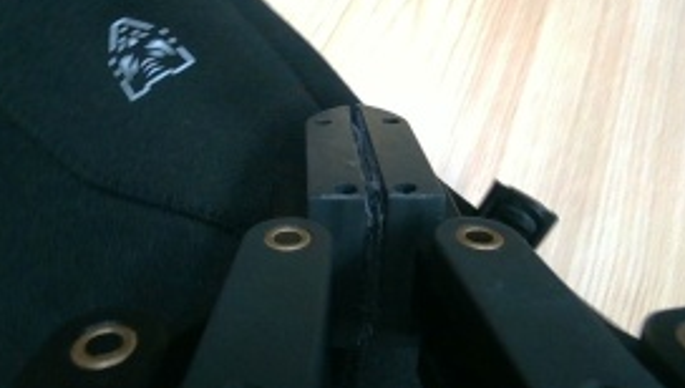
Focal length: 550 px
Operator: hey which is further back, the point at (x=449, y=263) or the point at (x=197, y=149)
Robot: the point at (x=197, y=149)
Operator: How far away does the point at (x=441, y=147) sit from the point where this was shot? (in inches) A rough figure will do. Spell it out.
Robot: five inches
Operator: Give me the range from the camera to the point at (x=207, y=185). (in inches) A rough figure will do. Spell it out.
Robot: four inches
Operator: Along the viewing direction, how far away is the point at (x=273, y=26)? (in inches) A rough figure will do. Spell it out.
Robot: five inches
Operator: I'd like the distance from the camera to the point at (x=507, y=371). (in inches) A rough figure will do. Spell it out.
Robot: two inches
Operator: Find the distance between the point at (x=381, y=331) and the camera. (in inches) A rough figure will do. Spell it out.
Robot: four inches
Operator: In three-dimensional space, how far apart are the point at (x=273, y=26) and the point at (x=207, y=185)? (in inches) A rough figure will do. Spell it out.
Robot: two inches
